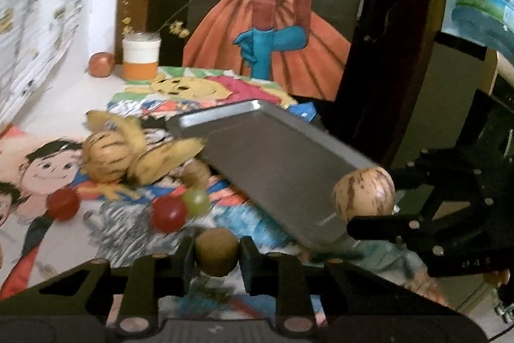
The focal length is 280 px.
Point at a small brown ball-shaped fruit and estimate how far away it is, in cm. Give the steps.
Pixel: (216, 252)
Edges: (216, 227), (216, 277)
Size in pixels = 277 − 227 = 50 px
Actual size ≈ 2.6 cm
Depth = focal length × actual size ÷ size in pixels = 280 × 2.6 ÷ 50 = 14.6 cm
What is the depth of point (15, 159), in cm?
27.7
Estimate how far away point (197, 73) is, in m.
0.645
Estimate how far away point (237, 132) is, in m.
0.406
